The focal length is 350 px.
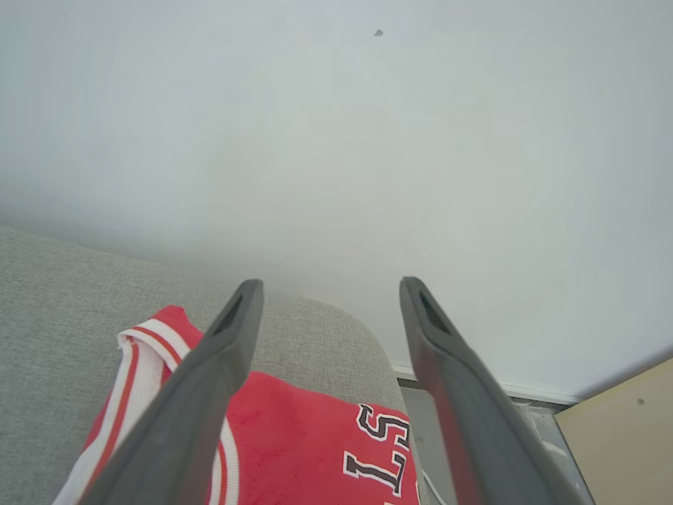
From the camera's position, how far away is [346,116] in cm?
32.9

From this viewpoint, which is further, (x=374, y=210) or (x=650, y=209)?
(x=650, y=209)

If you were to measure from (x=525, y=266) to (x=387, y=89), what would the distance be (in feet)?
1.076

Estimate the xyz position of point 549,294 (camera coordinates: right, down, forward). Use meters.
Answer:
(0.343, 0.068, 0.543)

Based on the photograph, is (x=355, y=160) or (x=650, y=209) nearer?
(x=355, y=160)

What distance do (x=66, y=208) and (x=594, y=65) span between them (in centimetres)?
54.4

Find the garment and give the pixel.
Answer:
(308, 434)

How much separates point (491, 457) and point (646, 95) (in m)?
0.463

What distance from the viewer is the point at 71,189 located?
35.0cm

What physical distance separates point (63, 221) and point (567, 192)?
1.874 ft

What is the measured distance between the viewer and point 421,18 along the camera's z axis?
0.290m

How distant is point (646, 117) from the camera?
1.206 ft

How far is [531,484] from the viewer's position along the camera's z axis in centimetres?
5.3

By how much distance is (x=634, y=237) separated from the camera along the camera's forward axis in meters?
0.474

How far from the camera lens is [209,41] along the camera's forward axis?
0.287 metres

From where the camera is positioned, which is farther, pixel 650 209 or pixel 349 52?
pixel 650 209

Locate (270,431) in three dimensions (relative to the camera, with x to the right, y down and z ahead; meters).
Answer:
(-0.043, 0.116, 0.215)

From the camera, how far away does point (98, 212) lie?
1.205 ft

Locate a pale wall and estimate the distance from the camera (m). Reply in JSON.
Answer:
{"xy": [384, 139], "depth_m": 0.345}
